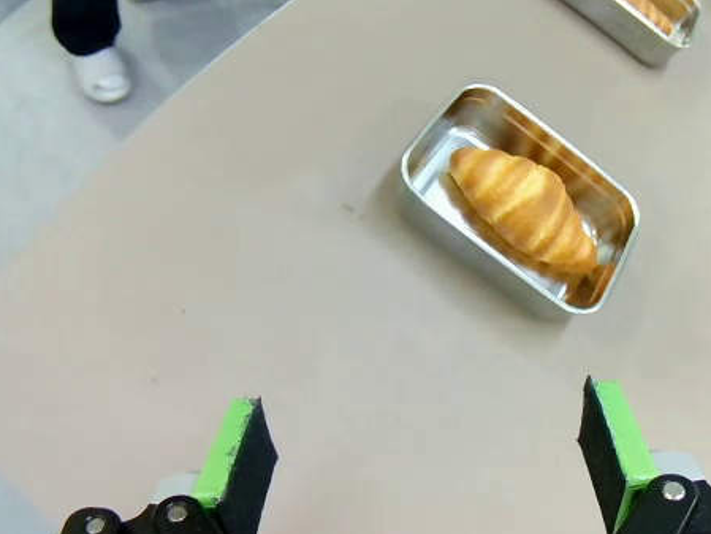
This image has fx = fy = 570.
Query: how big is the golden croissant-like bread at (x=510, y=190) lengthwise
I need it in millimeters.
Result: Around 140 mm
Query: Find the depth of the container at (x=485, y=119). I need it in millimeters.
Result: Around 466 mm
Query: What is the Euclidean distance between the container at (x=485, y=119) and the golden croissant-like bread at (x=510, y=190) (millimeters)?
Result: Around 68 mm
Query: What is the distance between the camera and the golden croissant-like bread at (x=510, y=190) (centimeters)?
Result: Around 44.1 cm
